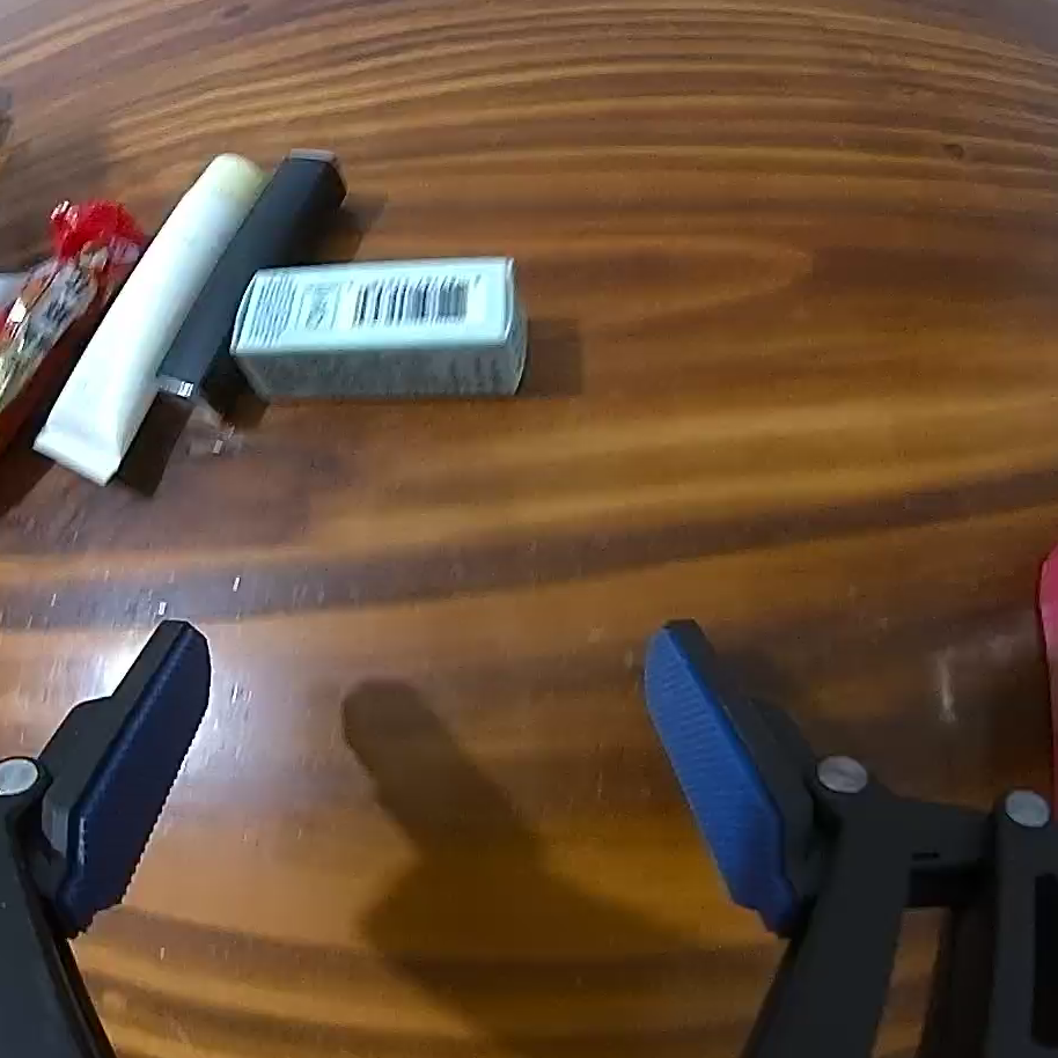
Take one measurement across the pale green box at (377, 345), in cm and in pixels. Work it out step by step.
True span ≈ 3.3 cm
Endpoints: (376, 261), (379, 399)
Span in the image = √((379 - 376)² + (399 - 261)²) = 138 px
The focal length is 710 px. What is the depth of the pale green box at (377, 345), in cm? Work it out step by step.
Distance = focal length · true span / span in the image = 710 · 3.3 / 138 = 17.0 cm
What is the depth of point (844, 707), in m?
0.125
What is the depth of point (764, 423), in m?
0.157
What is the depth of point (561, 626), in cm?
14.5
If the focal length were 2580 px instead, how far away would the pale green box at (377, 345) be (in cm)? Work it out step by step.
Distance = focal length · true span / span in the image = 2580 · 3.3 / 138 = 61.7 cm
